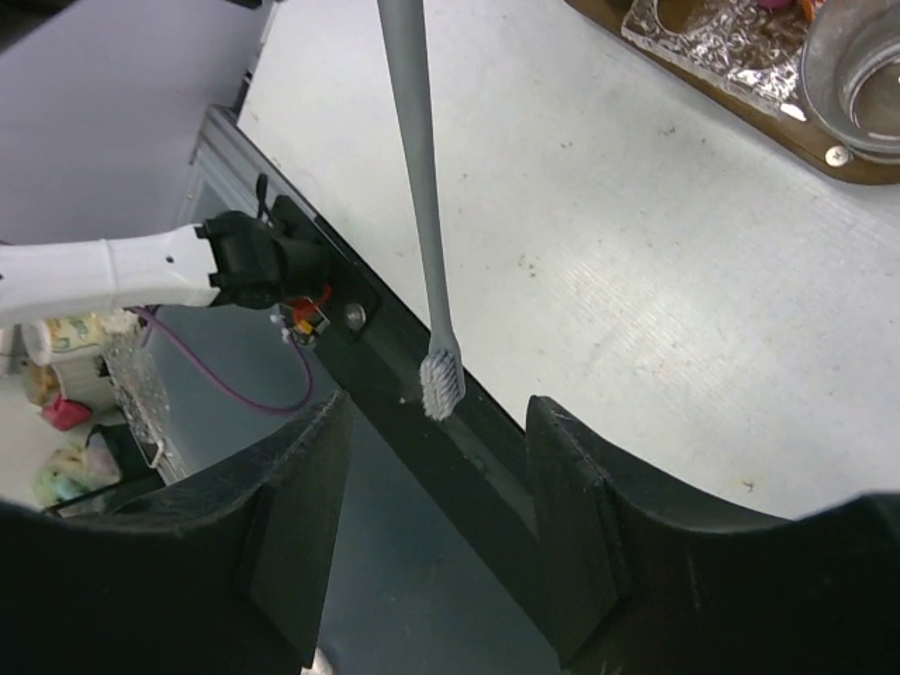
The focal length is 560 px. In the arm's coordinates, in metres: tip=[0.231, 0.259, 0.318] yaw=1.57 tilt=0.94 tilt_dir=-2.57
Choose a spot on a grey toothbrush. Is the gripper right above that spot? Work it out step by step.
Grey toothbrush: at (442, 376)
Spot straight below the gripper: (700, 320)
Error right in the image ≈ -0.013 m
Error up in the image ≈ 0.004 m
Image right, in the arm's axes = (cos(yaw), sin(yaw)) = (cos(1.57), sin(1.57)) = (0.001, 1.000)
Image up, in the arm's axes = (-sin(yaw), cos(yaw)) = (-1.000, 0.001)
Move = error right × image right + error up × image up = -0.013 × (0.001, 1.000) + 0.004 × (-1.000, 0.001) = (-0.004, -0.013) m
New position = tip + move = (0.231, 0.259) + (-0.004, -0.013) = (0.227, 0.246) m
Distance to move = √((-0.004)² + (-0.013)²) = 0.014 m
Lined up (within 0.02 m)? 0.014 < 0.02, so yes
